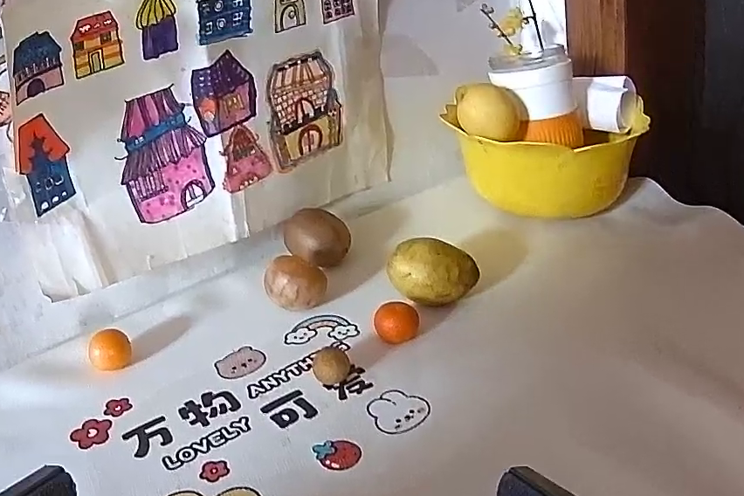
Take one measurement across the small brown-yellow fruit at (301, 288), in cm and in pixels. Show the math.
Real size ≈ 5.1 cm
Edge pixels: (266, 270), (322, 299)
Size in pixels = √((322 - 266)² + (299 - 270)²) = 63 px
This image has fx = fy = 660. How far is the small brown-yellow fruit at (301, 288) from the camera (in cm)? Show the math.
Distance from the camera = focal length · real size / size in pixels = 660 · 5.1 / 63 = 53.4 cm
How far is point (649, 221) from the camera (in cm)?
57.7
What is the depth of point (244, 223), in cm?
59.9
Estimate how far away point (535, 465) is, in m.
0.371
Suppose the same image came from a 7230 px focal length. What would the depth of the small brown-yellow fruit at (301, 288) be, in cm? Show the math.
Distance from the camera = focal length · real size / size in pixels = 7230 · 5.1 / 63 = 585.3 cm
